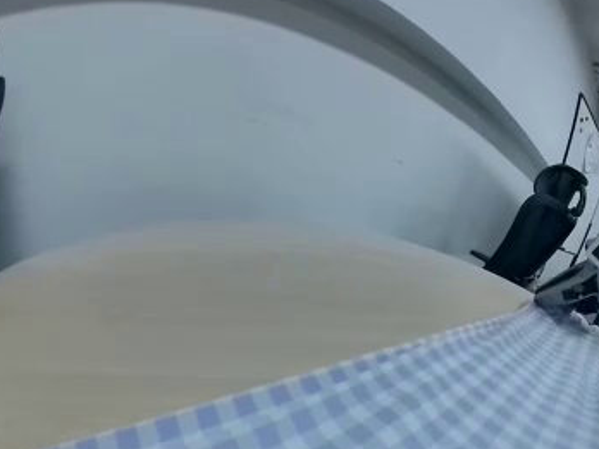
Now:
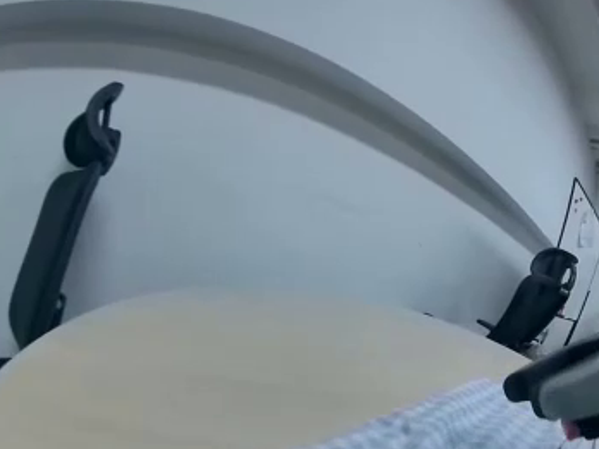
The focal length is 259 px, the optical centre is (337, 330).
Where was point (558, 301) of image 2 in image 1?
[563, 230]
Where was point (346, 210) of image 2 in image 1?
[306, 122]
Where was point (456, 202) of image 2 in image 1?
[444, 114]
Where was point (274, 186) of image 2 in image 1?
[209, 100]
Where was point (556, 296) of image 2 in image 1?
[562, 223]
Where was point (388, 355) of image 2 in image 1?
[329, 295]
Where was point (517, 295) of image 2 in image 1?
[516, 220]
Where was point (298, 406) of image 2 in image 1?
[108, 415]
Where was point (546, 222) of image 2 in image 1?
[545, 146]
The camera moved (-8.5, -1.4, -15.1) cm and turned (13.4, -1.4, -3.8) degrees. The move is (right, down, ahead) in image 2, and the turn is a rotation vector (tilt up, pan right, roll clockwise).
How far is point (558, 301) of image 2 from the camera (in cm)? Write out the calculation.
In image 1: (563, 230)
Lens distortion: too large to triangulate
Estimated depth: about 107.8 cm
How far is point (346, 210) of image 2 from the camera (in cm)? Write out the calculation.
In image 1: (306, 122)
Lens distortion: too large to triangulate
Estimated depth: about 104.2 cm
